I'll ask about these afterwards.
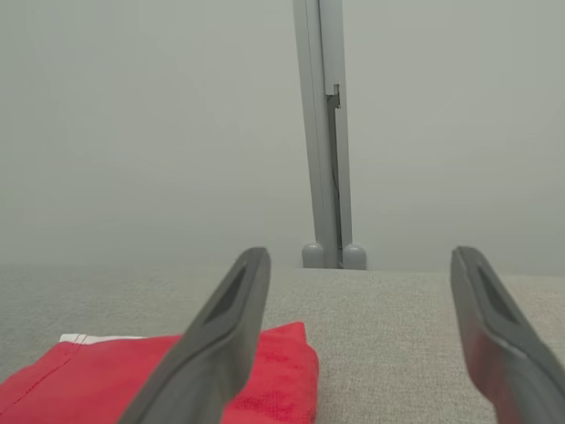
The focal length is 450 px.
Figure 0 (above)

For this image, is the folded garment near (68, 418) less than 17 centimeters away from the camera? no
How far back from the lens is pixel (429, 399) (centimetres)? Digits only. 25.3
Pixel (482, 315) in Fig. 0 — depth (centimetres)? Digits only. 8.1
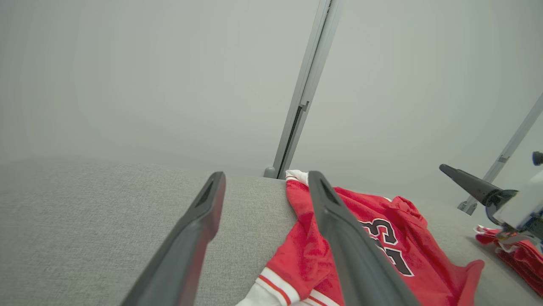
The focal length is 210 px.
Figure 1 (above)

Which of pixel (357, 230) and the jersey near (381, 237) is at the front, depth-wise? pixel (357, 230)
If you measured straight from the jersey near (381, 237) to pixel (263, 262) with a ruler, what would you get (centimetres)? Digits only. 19.1
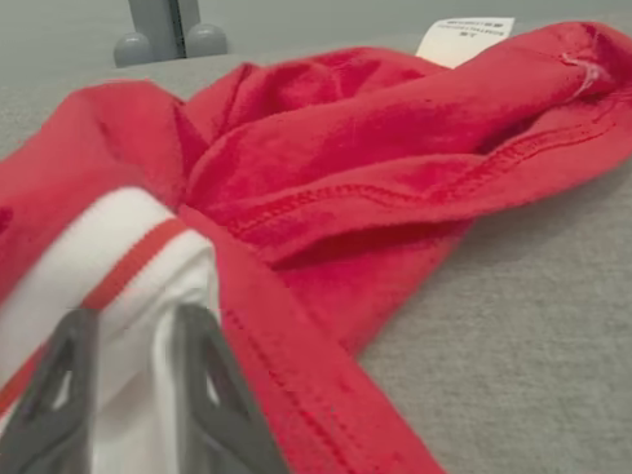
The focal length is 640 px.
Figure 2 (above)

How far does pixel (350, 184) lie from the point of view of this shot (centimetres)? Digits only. 17.1
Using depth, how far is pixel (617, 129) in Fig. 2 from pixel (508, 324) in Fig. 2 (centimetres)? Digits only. 7.3
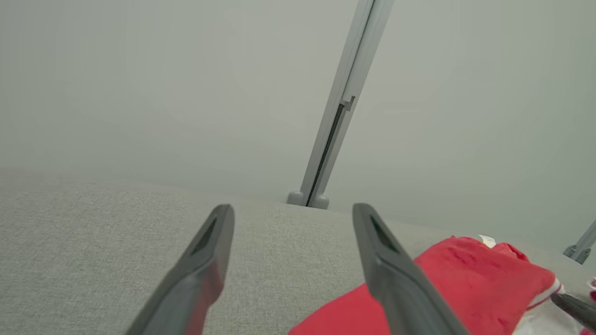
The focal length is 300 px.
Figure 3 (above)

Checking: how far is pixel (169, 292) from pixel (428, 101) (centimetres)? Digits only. 77.4
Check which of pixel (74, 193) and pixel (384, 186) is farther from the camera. pixel (384, 186)
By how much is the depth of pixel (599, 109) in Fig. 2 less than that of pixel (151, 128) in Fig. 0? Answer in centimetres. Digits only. 55.9
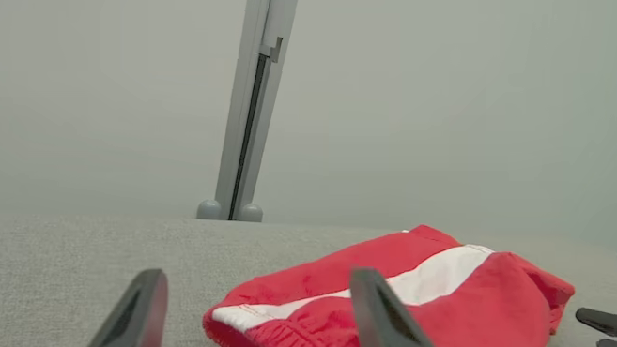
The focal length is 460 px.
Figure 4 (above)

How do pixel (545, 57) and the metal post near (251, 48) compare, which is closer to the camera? metal post near (251, 48)
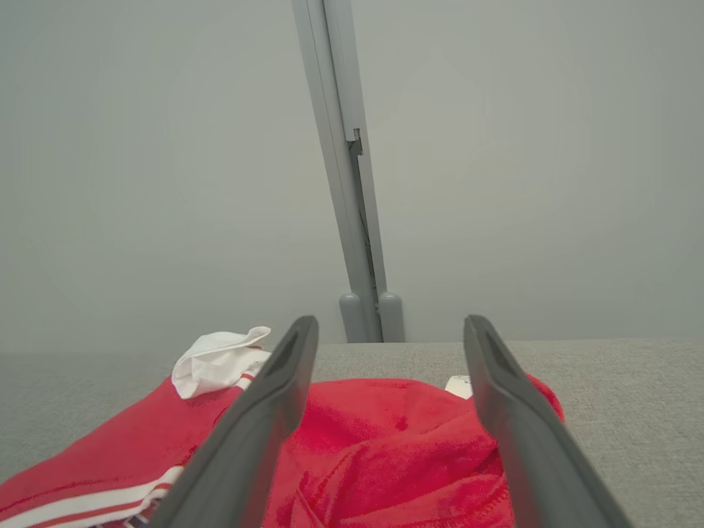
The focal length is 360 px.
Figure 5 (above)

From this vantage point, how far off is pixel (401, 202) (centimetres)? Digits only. 54.2
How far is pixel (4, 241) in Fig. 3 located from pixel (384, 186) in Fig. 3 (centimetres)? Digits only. 74.6
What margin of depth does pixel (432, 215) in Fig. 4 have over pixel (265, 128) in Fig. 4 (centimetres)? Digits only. 16.9
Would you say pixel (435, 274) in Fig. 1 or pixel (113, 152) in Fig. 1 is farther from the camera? pixel (113, 152) in Fig. 1
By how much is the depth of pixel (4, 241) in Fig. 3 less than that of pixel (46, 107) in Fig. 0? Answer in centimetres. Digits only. 58.2
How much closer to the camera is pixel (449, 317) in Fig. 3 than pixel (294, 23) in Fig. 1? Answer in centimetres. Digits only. 52.7
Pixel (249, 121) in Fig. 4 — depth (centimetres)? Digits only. 73.4
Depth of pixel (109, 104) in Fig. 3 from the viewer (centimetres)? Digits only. 63.3
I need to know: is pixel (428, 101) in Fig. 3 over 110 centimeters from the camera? no
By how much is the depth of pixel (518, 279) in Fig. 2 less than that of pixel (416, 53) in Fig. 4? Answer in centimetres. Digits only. 59.1
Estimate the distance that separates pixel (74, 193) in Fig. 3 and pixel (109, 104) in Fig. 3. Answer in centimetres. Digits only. 37.0
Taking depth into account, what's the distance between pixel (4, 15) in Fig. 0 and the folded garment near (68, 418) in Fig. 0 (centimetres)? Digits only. 77.0
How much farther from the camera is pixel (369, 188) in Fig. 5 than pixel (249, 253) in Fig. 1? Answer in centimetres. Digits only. 29.7
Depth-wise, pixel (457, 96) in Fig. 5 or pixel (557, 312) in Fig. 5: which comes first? pixel (457, 96) in Fig. 5
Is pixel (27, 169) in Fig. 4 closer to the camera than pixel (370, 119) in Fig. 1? yes
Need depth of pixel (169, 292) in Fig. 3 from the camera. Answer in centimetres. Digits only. 6.6
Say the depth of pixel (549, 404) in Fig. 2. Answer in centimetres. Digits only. 15.5
